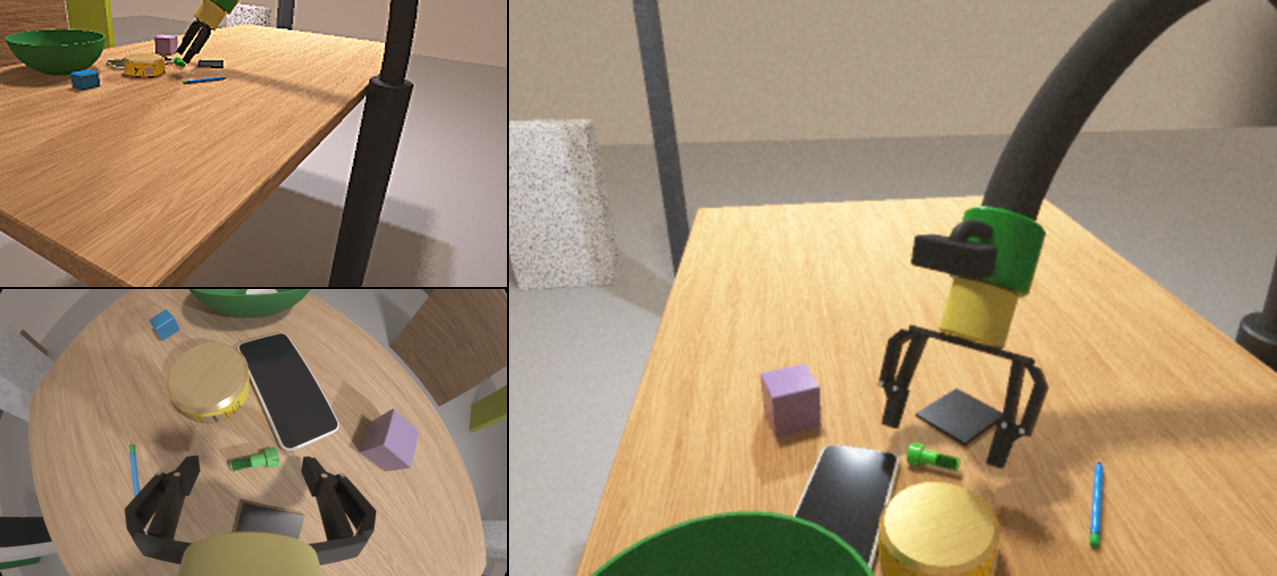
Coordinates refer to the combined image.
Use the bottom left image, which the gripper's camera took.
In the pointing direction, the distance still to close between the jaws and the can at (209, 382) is 3 cm.
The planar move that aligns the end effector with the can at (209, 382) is 4 cm left and 7 cm up.
